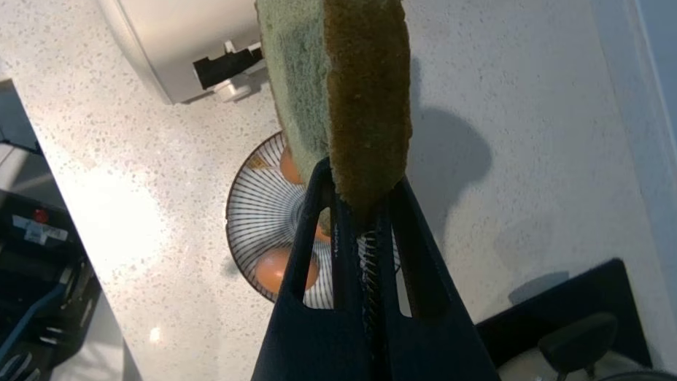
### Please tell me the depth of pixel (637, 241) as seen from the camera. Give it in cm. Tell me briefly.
Relative to the camera, pixel (637, 241) sits at a depth of 57.2 centimeters.

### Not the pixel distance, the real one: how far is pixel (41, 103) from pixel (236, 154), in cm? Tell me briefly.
A straight line from pixel (41, 103) to pixel (236, 154) would be 17.3 centimeters long.

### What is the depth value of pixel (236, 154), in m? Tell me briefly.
The z-distance from the camera to pixel (236, 154) is 0.436 meters.

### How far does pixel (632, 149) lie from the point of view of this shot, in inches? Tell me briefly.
Pixel (632, 149) appears at a camera distance of 22.1 inches.

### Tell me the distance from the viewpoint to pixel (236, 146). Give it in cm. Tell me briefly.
Looking through the camera, pixel (236, 146) is about 43.6 centimeters away.

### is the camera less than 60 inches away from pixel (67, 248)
Yes.

